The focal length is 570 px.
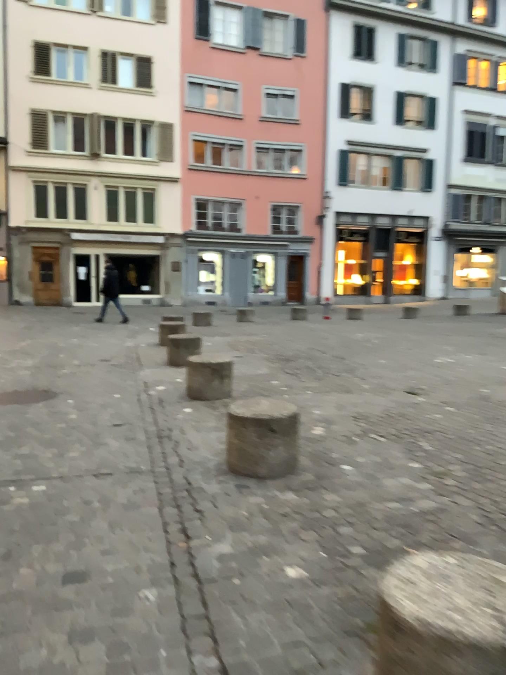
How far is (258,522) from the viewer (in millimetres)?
3014

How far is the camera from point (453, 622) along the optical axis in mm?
1451

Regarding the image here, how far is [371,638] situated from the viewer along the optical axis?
6.72 ft

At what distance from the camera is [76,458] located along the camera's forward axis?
395 centimetres

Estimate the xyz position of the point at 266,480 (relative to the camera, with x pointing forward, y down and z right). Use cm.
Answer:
(361, 96, 9)

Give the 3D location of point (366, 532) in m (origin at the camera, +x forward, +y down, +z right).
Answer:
(2.88, 1.03, 0.58)

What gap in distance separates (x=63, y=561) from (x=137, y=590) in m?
0.44

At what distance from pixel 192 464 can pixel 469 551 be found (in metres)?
1.92

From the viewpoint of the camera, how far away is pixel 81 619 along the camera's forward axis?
84.3 inches

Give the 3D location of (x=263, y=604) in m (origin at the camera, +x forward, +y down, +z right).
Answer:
(2.27, 1.10, 0.05)

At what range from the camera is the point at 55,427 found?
15.4 ft

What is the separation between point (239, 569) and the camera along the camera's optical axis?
99.5 inches

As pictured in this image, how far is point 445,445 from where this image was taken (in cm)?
426

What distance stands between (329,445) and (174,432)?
1.30m

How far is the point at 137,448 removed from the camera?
4.27 meters

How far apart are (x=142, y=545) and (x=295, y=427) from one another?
1.32m
